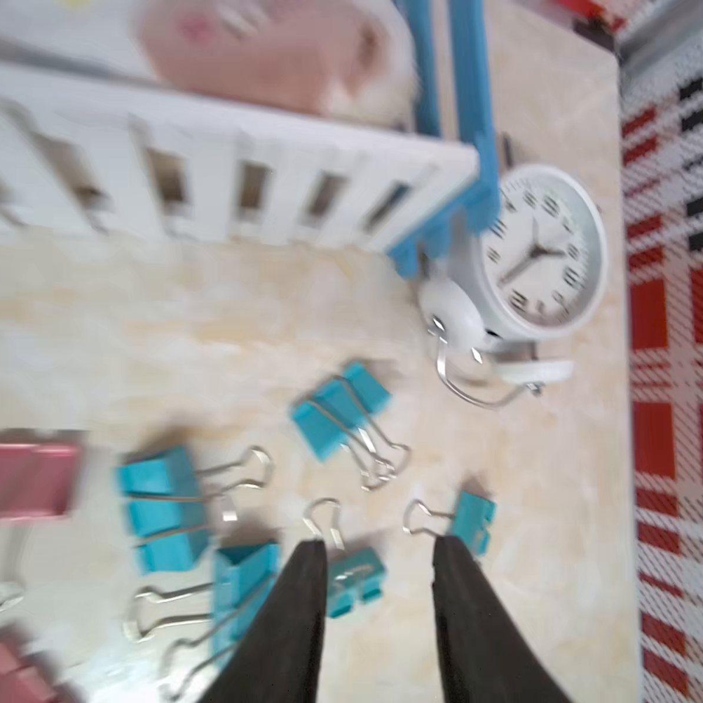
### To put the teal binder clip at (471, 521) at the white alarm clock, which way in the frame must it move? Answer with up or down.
up

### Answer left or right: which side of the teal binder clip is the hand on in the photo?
left

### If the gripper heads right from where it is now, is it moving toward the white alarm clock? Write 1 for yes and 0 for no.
1

